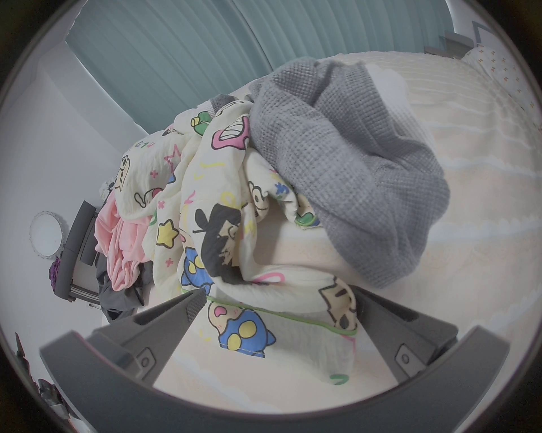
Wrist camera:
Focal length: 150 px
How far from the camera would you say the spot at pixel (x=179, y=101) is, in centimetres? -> 107.5 centimetres
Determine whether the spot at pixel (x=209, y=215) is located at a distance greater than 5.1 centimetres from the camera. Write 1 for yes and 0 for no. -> 1
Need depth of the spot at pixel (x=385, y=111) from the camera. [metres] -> 0.062 metres
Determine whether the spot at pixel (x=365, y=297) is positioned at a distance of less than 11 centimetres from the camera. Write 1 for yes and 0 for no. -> 1
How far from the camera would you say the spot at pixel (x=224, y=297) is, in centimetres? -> 9.8 centimetres
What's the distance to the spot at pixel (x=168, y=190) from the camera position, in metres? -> 0.102 metres
